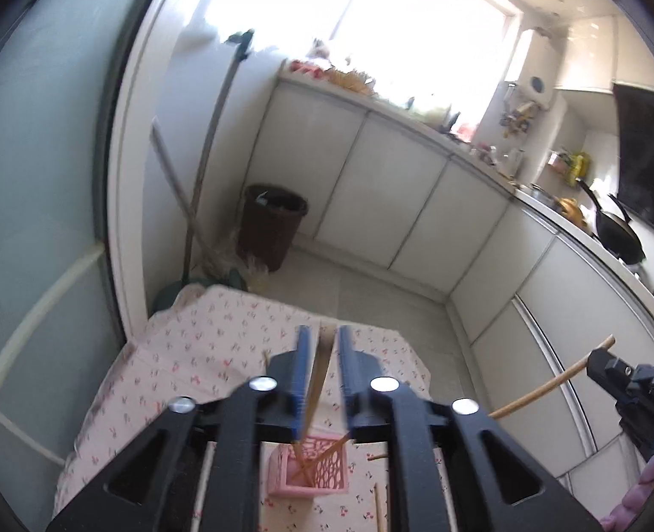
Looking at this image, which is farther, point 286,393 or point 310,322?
point 310,322

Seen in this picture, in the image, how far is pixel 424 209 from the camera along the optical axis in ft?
3.658

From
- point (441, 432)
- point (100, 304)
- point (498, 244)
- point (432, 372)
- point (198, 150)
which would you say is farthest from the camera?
point (498, 244)

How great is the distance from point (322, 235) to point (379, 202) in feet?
1.010

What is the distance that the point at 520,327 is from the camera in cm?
77.2

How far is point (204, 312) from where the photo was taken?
465 millimetres

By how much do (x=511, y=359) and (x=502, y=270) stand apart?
1.327ft

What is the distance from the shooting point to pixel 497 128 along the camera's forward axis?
4.228 ft

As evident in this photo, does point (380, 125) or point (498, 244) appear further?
point (498, 244)

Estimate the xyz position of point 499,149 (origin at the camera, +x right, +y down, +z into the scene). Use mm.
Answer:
(1071, -730, 1264)

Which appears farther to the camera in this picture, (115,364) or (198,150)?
(198,150)

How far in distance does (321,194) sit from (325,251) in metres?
0.285

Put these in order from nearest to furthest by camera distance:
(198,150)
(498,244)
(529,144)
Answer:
(198,150), (498,244), (529,144)

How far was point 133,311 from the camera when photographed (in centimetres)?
35.4

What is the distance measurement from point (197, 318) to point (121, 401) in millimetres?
220

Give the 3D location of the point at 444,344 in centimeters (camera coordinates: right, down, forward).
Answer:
(55.2, 36.7, 111.6)

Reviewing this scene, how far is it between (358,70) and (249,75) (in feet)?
3.193

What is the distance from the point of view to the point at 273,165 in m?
1.071

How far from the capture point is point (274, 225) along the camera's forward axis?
91.4cm

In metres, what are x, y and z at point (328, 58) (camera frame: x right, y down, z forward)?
(0.011, -1.253, 1.230)

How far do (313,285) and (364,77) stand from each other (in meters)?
1.274

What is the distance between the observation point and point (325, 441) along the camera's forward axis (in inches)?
10.39

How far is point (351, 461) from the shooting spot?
326 mm
